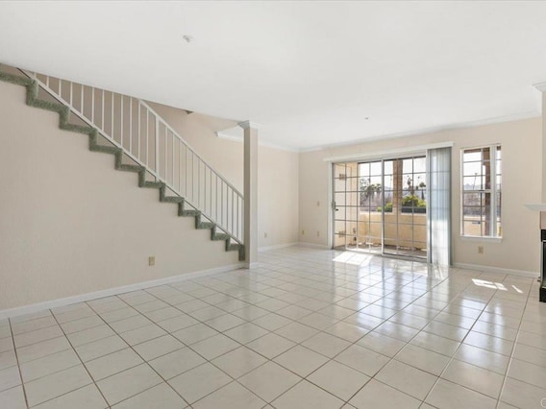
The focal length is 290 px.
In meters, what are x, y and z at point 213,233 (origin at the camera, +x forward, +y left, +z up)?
(4.91, 1.00, -0.50)

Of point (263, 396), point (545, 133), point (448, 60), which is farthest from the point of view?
point (545, 133)

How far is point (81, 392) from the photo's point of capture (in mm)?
1884

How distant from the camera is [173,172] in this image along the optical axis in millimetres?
5001

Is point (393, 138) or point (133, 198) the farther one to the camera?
point (393, 138)

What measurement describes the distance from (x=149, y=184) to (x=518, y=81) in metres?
4.88

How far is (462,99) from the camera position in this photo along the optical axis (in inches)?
154

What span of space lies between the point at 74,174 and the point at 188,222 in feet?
5.36

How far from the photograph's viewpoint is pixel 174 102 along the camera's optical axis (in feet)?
13.8

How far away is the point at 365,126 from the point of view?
5.35 meters

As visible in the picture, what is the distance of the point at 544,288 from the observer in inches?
134

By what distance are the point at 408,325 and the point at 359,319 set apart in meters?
0.47

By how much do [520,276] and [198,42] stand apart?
18.7 ft

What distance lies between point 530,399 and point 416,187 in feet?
15.4

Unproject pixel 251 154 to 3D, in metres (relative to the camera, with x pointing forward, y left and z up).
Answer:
(5.24, 0.39, 0.92)

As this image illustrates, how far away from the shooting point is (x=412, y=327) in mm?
2741

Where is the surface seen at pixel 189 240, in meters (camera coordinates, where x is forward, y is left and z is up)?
(4.62, 1.32, -0.58)

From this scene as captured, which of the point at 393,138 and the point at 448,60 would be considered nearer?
the point at 448,60

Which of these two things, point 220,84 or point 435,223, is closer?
point 220,84

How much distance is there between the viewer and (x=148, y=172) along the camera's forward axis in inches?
169

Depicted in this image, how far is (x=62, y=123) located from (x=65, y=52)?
0.94 metres

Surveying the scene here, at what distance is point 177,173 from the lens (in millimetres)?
5318

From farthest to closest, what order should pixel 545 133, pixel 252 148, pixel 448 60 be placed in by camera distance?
pixel 252 148 → pixel 545 133 → pixel 448 60
